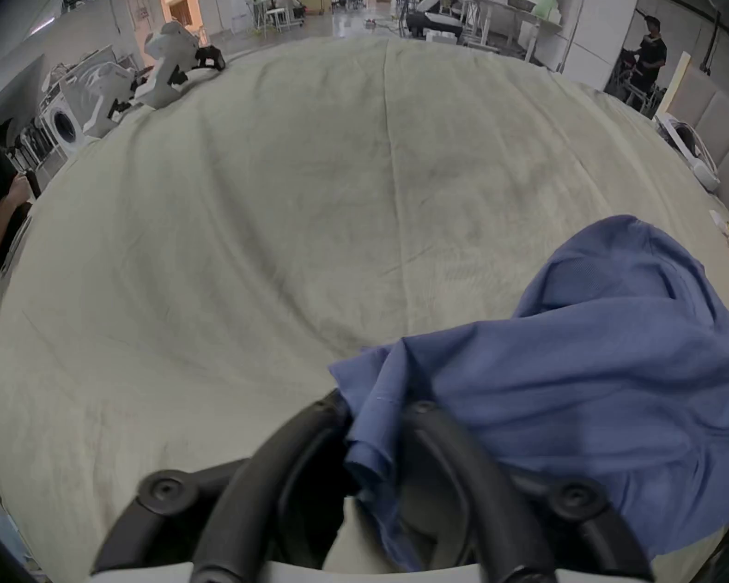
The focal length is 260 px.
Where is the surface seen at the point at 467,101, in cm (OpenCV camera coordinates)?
(12.6, -23.4, 25.0)

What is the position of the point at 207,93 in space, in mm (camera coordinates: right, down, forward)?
(-276, -333, 309)

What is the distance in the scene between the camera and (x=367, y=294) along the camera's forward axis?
137mm

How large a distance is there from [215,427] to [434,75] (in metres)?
0.464

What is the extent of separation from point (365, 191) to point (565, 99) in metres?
0.503

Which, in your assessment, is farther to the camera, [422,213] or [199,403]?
[422,213]

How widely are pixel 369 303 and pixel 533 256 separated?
4.41 inches

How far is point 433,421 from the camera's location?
0.078m

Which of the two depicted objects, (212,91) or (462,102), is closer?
(462,102)

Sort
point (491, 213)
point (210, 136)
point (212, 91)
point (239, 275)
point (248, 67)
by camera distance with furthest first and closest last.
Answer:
point (248, 67)
point (212, 91)
point (210, 136)
point (491, 213)
point (239, 275)

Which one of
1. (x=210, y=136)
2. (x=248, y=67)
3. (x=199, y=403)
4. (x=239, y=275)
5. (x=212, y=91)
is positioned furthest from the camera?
(x=248, y=67)

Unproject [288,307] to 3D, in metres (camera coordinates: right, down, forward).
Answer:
(-0.039, 0.009, 0.133)

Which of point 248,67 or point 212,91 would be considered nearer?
point 212,91

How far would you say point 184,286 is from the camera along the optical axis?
139mm

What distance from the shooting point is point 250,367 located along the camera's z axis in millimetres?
119

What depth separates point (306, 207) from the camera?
6.50 inches

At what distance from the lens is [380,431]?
8.0cm

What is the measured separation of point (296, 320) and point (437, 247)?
9.0 cm

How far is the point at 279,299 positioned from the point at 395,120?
204mm

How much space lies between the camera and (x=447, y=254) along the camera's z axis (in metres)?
0.148

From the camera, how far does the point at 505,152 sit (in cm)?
19.9

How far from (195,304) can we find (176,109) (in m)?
0.407

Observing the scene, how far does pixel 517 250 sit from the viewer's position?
149 millimetres
